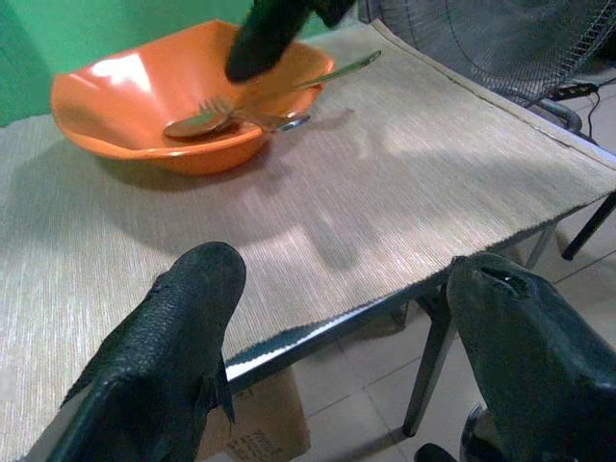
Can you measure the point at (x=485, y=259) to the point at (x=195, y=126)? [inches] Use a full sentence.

In the real scene, the point at (x=485, y=259) and the point at (x=195, y=126) are separated by 11 inches, point to point.

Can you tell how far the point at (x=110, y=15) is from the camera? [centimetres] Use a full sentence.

The range from the camera to the point at (x=110, y=15) is 35 centimetres.

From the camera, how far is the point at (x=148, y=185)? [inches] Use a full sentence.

The depth of the point at (x=148, y=185) is 12 inches.

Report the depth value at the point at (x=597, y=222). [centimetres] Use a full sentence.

From the viewpoint of this photo, the point at (x=597, y=222) is 95 centimetres away.

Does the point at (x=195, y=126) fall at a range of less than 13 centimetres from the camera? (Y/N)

N.

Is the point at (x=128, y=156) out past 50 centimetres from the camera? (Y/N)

N.

